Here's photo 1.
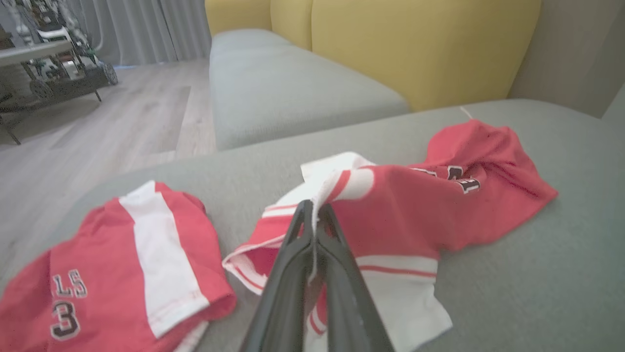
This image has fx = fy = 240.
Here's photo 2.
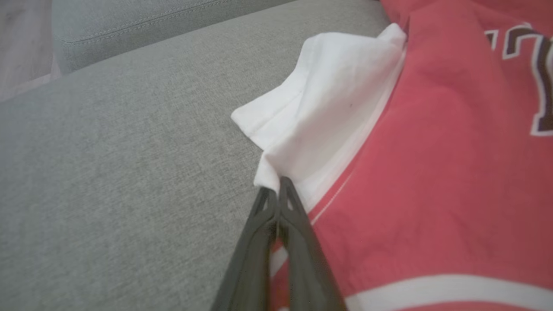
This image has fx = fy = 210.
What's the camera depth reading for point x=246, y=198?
Measured from the camera, point x=246, y=198 is 10.0 cm away.
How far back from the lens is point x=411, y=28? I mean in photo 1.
Measured from the camera, point x=411, y=28 is 68.4 cm away.
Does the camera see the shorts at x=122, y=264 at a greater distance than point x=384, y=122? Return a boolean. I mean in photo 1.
false
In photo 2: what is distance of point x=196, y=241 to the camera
The distance between the camera and point x=196, y=241 comes out to 9.1 cm.
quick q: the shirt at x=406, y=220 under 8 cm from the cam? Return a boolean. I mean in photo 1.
false
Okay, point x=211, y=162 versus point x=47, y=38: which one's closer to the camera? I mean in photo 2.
Of the two, point x=211, y=162 and point x=47, y=38, the one nearest the camera is point x=211, y=162.
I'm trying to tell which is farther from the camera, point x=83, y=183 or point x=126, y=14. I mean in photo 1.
Seen from the camera, of point x=83, y=183 and point x=126, y=14 the further one is point x=126, y=14.
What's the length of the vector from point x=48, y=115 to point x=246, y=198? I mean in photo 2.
Point x=246, y=198 lies at a distance from point x=48, y=115 of about 15.8 cm.
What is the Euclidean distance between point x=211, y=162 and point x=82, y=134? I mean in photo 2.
In the real scene, point x=211, y=162 and point x=82, y=134 are separated by 8.8 cm, point to point.
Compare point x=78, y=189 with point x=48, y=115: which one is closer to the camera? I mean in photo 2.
Of point x=78, y=189 and point x=48, y=115, the camera is closer to point x=78, y=189.
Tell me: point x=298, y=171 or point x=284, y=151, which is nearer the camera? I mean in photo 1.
Comparing how far point x=298, y=171 and point x=284, y=151 are from the camera, the nearer is point x=298, y=171.
